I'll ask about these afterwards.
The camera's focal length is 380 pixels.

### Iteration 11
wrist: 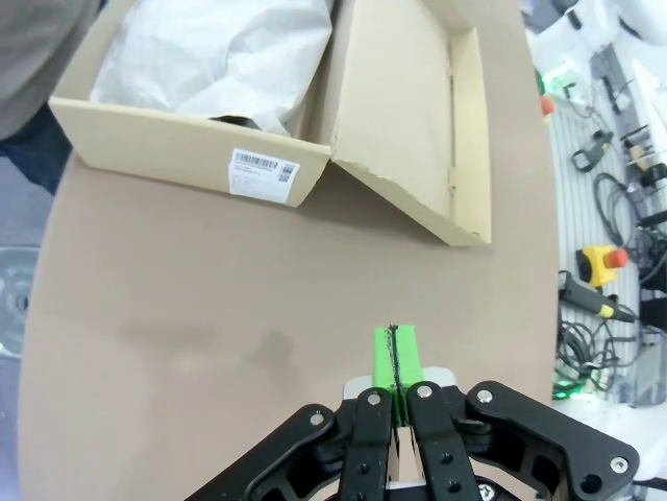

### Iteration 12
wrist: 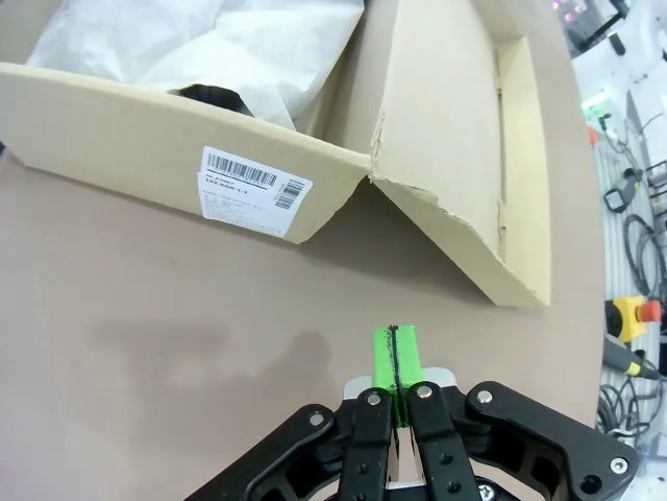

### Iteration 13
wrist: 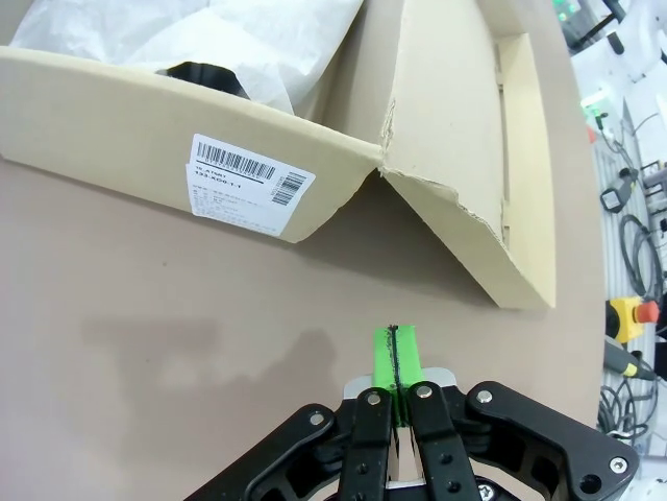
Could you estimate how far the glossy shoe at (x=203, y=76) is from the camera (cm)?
10.9 centimeters
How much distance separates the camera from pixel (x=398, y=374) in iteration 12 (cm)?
12.6 centimeters
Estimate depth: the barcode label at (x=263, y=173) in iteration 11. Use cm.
27.6 centimeters
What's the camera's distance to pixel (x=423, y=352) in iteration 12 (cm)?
26.9 centimeters
